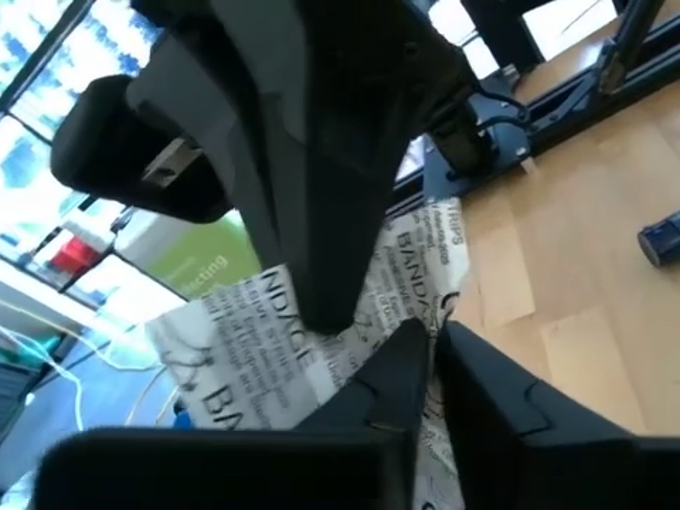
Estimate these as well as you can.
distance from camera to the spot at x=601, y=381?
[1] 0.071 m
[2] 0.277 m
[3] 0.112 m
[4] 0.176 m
2
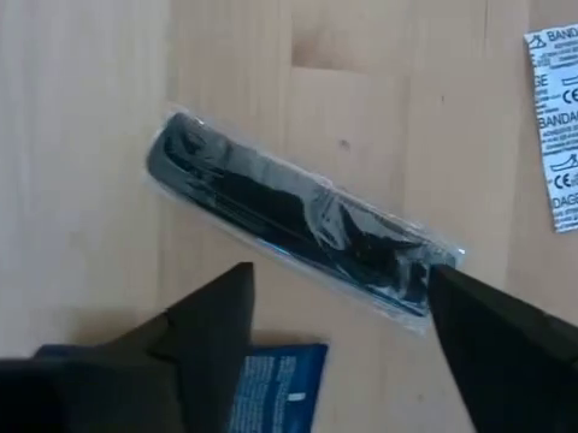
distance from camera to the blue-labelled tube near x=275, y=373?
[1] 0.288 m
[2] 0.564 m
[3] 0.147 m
3
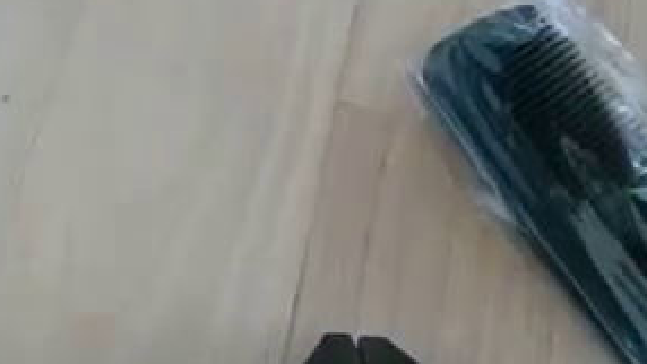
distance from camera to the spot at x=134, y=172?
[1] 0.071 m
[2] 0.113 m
2
